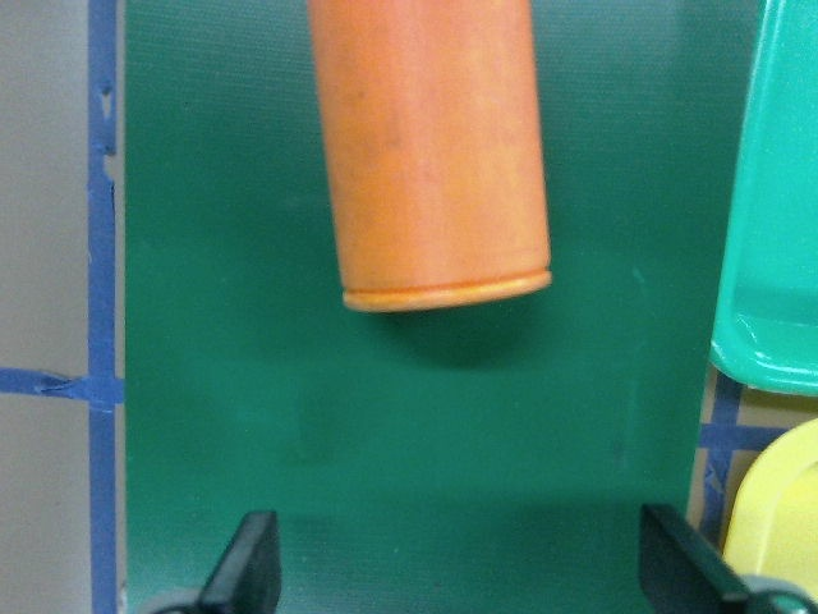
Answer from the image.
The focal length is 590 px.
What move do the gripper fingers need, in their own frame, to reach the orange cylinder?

left: 0.8 cm / up: 10.0 cm / back: 3.5 cm

